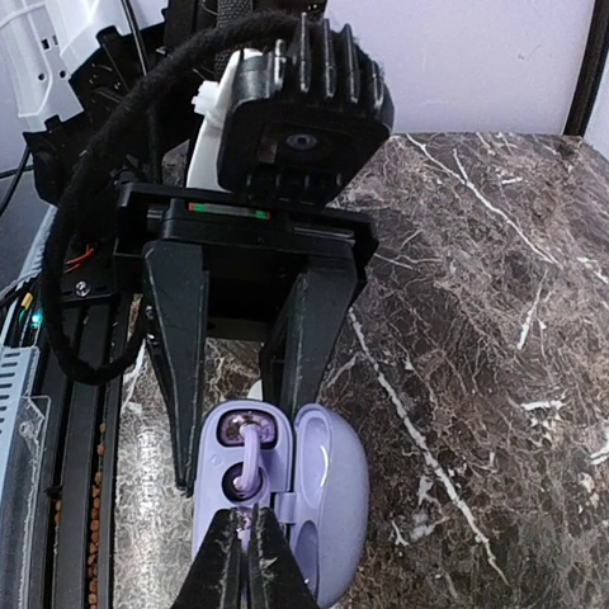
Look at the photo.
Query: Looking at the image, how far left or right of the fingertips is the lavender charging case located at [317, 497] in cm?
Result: right 1.9 cm
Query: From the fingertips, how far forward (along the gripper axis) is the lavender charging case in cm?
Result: approximately 1.1 cm
